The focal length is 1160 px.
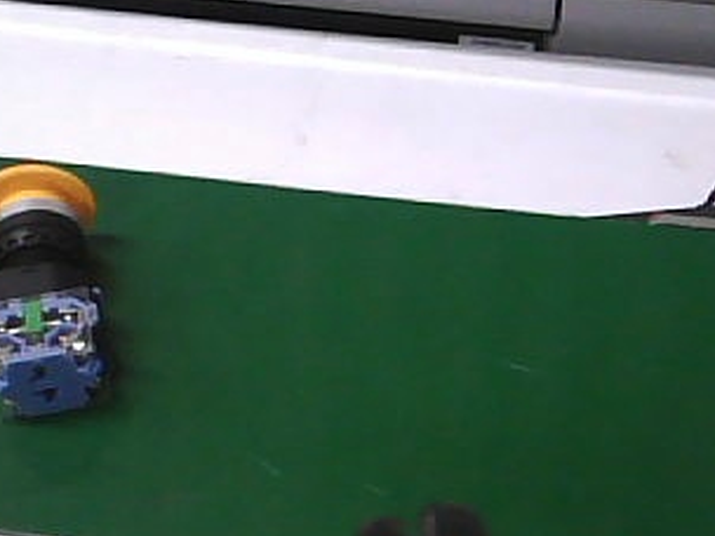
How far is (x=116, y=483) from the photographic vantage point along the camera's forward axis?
1.087ft

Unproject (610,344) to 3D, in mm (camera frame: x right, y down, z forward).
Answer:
(80, 24, 361)

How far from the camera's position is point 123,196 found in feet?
1.349

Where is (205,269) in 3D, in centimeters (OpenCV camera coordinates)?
(-5.0, 0.0, 38.6)

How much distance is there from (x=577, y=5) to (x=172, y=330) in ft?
0.963

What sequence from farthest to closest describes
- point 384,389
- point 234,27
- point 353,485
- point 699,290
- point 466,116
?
point 234,27
point 466,116
point 699,290
point 384,389
point 353,485

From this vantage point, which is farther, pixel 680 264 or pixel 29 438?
pixel 680 264

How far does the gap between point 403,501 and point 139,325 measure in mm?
105

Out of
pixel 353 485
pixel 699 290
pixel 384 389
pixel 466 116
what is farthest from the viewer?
pixel 466 116

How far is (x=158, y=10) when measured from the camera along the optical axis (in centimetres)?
60.4

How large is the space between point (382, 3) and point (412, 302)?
0.253m

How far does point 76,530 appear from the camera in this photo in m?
0.322

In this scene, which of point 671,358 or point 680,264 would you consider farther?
point 680,264

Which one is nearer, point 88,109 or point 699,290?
point 699,290

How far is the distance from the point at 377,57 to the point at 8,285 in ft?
0.906

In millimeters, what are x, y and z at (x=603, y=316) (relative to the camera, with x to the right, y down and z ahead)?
(79, 16, 370)

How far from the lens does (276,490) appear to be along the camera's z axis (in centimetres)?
32.9

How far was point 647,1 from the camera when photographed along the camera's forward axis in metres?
0.552

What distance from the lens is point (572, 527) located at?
0.318 meters

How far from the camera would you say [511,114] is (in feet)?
1.779

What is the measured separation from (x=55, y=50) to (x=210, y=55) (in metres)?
0.075

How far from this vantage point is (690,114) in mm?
540

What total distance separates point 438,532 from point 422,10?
0.500m
